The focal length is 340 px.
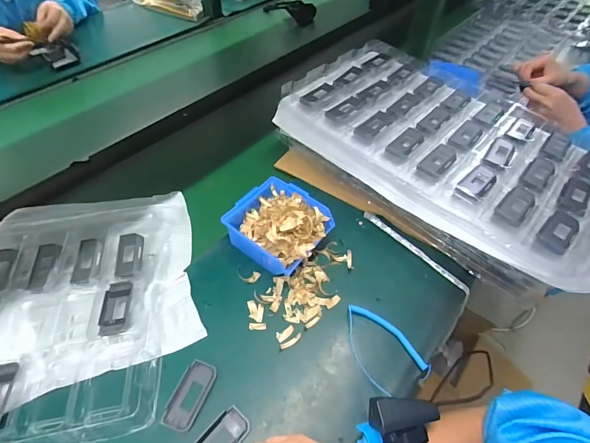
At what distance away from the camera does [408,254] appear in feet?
1.824

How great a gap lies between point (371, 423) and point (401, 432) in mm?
33

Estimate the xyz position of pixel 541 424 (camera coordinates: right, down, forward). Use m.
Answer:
(0.231, 0.190, 0.312)

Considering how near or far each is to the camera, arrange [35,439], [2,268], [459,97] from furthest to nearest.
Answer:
[459,97] > [2,268] > [35,439]

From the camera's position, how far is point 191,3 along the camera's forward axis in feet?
3.685

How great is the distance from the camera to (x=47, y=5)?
3.073 feet

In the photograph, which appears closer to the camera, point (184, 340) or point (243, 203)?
point (184, 340)

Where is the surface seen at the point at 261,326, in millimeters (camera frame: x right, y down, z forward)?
(-45, 146, 477)

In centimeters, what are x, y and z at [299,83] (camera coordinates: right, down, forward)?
(0.9, -25.1, 62.2)

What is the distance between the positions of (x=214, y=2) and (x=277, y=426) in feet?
3.774

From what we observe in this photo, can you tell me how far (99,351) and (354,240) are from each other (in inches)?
15.56

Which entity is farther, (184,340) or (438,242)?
(438,242)

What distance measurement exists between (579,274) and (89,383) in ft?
2.092

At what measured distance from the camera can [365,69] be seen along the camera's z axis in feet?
2.207

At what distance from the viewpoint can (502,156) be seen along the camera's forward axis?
0.530m

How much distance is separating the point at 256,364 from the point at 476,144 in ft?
1.552

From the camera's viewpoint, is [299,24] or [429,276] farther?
[299,24]

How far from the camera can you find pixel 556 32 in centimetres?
111.9

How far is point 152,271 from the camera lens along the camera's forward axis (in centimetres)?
51.9

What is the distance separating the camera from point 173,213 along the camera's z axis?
0.598m

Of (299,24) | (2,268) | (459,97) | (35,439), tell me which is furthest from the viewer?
(299,24)

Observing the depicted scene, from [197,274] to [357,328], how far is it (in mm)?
247

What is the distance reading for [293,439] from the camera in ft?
1.220
